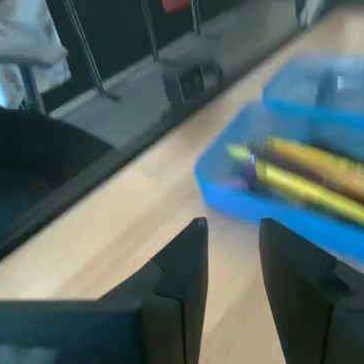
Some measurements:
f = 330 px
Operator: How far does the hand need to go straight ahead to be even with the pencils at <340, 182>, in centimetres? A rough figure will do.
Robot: About 16 cm along the axis.
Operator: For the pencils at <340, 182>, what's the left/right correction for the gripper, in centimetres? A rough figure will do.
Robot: My estimate is 10 cm to the right.
